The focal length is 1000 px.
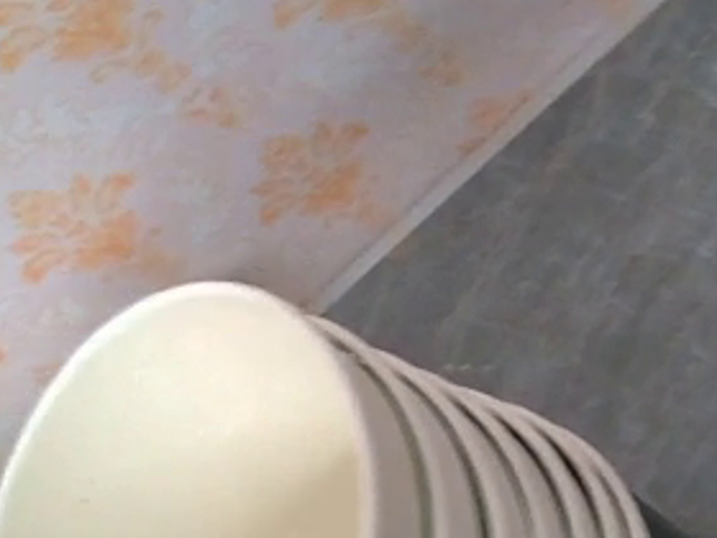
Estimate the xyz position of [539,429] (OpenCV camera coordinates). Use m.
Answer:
(0.039, 0.034, 0.211)

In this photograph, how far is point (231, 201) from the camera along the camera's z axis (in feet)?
1.423

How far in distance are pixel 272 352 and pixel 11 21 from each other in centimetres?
22.0

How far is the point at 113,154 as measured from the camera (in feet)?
1.313

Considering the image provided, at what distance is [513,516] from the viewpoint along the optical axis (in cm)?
17.2

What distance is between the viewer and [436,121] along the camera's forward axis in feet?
1.450

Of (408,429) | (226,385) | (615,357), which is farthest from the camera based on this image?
(615,357)

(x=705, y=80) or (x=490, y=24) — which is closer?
(x=705, y=80)

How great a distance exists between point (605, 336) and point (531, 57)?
13.8 centimetres

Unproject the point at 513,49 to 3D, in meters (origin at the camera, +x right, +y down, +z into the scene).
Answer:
(0.067, -0.093, 0.430)

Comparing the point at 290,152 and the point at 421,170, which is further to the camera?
the point at 421,170

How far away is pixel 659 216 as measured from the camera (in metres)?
0.367

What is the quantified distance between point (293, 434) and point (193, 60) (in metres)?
0.237

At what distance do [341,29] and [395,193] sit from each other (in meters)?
0.090

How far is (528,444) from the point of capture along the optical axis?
0.199m

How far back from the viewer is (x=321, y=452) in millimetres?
172

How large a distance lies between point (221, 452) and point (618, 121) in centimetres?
26.1

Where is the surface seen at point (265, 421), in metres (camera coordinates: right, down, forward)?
(-0.016, 0.027, 0.181)

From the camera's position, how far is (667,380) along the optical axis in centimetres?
34.1

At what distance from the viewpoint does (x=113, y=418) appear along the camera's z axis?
19.5 centimetres

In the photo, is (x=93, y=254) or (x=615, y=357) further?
(x=93, y=254)

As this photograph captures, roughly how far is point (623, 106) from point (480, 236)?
0.078m

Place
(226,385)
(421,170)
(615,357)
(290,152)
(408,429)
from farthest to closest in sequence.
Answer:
1. (421,170)
2. (290,152)
3. (615,357)
4. (226,385)
5. (408,429)
